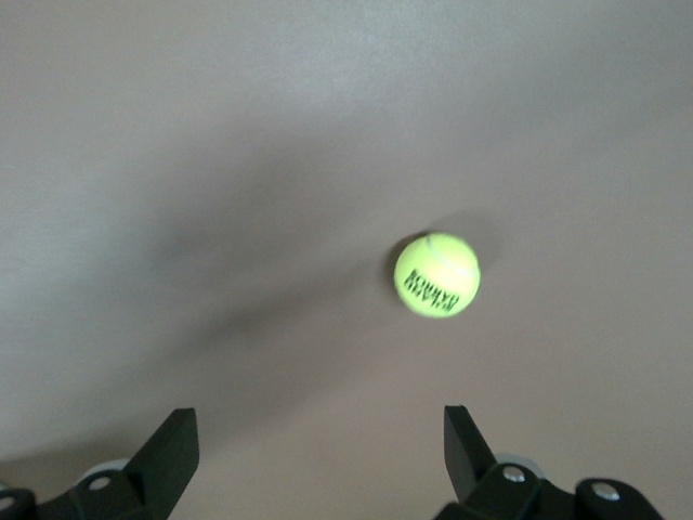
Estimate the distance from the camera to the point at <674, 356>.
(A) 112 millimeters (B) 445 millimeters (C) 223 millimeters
B
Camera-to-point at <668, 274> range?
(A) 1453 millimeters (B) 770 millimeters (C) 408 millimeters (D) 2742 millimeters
C
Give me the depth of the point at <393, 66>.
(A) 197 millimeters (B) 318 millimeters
B
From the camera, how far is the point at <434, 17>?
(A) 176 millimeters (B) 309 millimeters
B
